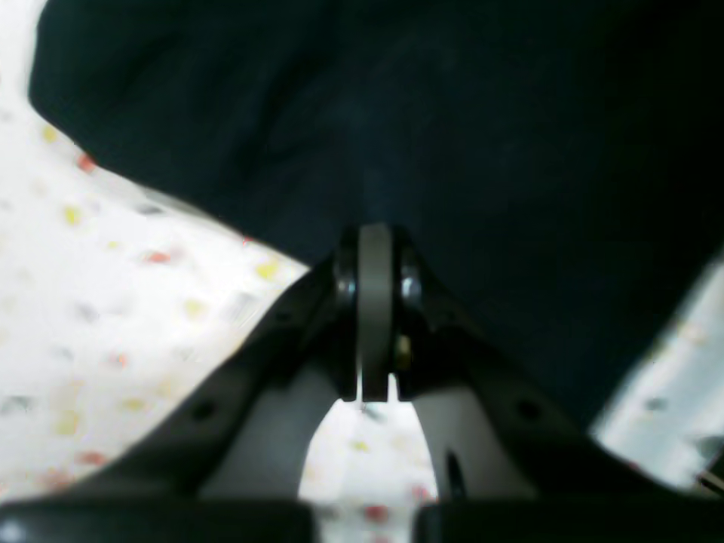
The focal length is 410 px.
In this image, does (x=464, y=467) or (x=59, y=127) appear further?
(x=59, y=127)

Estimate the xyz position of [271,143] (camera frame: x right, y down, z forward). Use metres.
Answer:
(-0.039, -0.055, 0.178)

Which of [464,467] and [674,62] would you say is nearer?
[464,467]

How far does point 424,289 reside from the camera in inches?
3.68

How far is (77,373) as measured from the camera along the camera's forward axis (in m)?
0.181

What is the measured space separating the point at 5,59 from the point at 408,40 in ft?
0.590

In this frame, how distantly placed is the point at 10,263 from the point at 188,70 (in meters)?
0.117

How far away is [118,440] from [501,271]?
0.593 feet

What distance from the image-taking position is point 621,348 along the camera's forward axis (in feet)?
0.526

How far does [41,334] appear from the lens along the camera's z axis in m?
0.183

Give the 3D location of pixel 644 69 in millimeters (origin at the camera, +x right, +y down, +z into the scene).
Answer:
(114, -82, 162)

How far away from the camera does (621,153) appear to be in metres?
0.163

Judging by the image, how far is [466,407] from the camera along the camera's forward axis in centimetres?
6.9

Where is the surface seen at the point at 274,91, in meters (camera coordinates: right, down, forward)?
(-0.037, -0.076, 0.175)

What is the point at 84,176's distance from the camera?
182 mm

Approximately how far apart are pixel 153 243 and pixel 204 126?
54 millimetres

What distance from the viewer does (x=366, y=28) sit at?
0.172m

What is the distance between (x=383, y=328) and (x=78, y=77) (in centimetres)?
18.3

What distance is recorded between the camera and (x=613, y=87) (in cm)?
16.4

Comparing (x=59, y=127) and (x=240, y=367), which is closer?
(x=240, y=367)

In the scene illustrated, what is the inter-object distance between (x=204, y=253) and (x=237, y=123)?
57 millimetres
